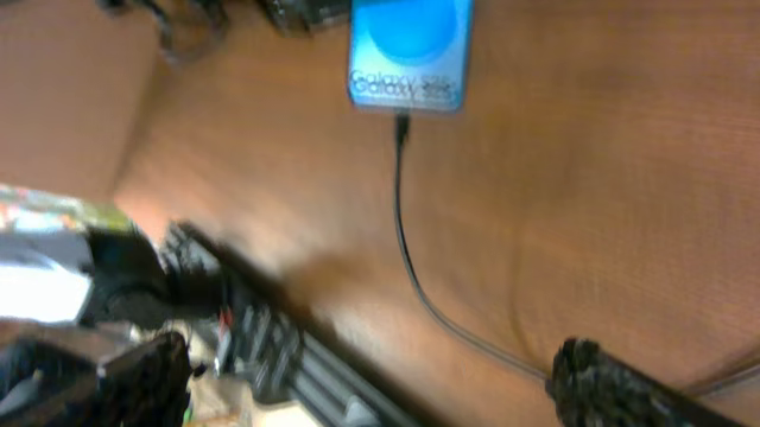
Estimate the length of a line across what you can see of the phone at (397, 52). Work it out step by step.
True size: about 7.3 cm
Endpoints: (350, 50), (467, 56)
Size in pixels = sqrt((467 - 350)^2 + (56 - 50)^2) = 117 px
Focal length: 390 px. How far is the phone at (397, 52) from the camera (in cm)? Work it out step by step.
Depth = focal length * true size / size in pixels = 390 * 7.3 / 117 = 24.3 cm
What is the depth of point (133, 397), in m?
0.073
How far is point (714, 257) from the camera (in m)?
0.209
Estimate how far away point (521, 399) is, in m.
0.254
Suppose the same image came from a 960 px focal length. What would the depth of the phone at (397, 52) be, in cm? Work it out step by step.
Depth = focal length * true size / size in pixels = 960 * 7.3 / 117 = 59.9 cm
